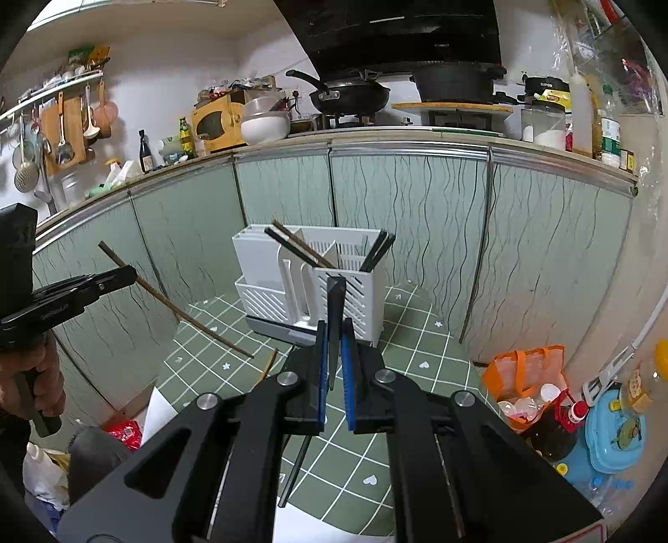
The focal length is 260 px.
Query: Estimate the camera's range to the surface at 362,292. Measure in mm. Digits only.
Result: 331
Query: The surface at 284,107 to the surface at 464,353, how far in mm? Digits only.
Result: 928
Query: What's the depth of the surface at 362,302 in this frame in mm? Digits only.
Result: 340
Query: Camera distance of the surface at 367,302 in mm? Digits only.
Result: 337
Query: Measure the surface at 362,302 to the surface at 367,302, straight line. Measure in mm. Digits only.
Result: 8
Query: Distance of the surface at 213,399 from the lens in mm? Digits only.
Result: 66
